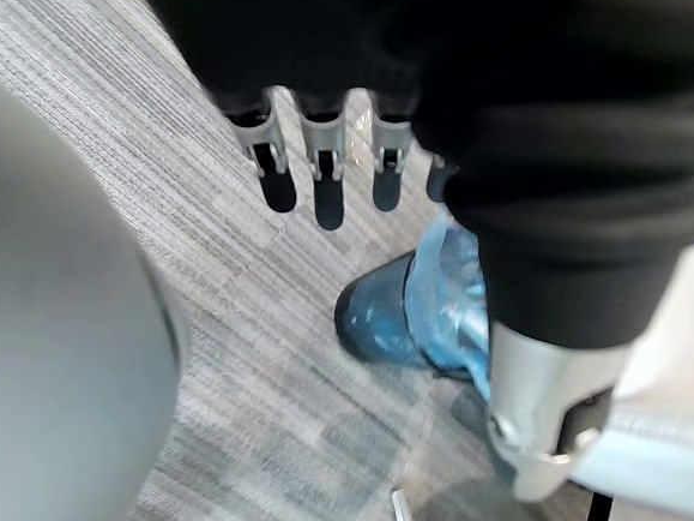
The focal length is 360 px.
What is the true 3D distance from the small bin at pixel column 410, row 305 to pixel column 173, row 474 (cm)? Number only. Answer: 39.1
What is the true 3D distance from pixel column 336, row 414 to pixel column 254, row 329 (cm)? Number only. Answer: 20.6
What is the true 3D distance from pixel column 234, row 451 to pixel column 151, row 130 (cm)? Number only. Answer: 49.8
